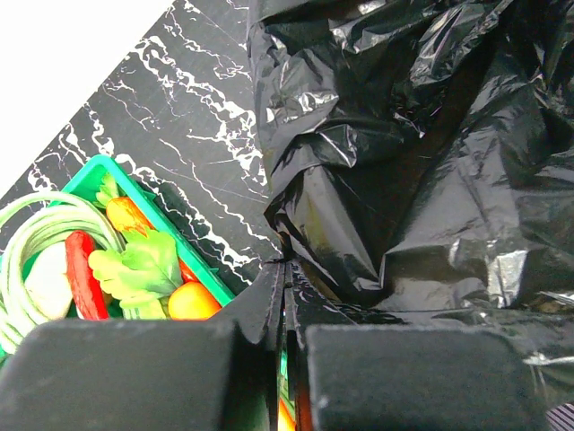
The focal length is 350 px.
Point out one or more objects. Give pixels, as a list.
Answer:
- trash bag [404,179]

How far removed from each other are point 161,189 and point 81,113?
17.5 centimetres

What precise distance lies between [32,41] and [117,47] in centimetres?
10.2

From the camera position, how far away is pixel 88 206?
39.1 centimetres

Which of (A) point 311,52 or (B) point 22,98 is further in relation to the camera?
(B) point 22,98

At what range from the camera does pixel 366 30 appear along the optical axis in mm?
127

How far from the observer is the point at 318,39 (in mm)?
119

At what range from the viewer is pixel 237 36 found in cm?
44.9

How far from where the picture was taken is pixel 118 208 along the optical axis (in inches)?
15.38

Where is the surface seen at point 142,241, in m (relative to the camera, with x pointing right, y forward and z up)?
(-0.158, 0.378, -0.025)

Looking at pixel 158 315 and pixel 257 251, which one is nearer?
pixel 158 315

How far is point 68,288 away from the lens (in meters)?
0.39

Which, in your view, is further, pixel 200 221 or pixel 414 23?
pixel 200 221

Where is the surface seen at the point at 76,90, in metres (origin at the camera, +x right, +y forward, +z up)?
(-0.286, 0.468, 0.174)

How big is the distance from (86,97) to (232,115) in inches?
8.77

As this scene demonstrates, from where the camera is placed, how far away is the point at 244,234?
413 millimetres

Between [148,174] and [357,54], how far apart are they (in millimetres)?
384

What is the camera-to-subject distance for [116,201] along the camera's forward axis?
0.40 meters
